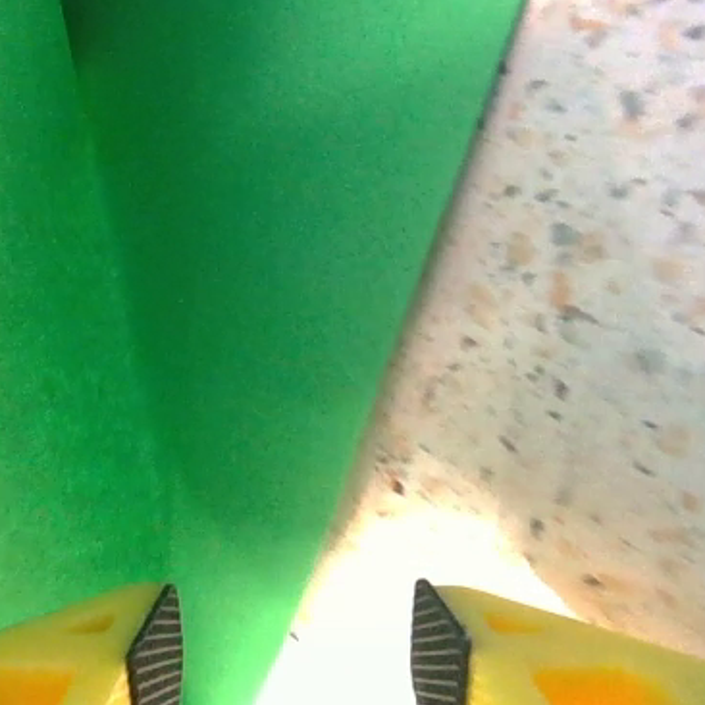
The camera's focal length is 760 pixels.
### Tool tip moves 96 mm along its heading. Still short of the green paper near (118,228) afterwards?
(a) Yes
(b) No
b

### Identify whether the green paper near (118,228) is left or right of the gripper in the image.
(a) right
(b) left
b

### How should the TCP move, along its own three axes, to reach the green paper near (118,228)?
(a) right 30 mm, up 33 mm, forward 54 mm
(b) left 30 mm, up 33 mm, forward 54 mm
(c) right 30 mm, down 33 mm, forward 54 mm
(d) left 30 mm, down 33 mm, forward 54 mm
b

